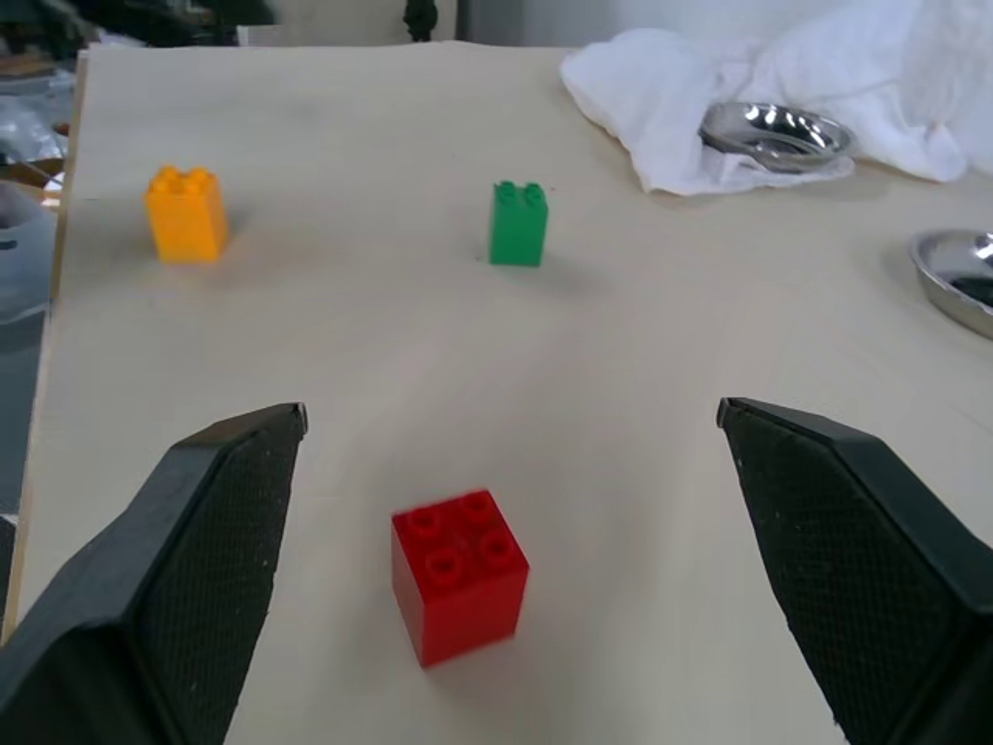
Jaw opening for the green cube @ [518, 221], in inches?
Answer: 1.2 in
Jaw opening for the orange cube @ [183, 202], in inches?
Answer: 1.5 in
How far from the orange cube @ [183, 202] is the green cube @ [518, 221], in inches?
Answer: 7.1 in
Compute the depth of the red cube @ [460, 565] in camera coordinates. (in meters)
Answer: 0.163 m
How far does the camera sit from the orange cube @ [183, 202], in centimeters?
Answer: 32.0 cm
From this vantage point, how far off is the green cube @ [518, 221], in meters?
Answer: 0.352 m
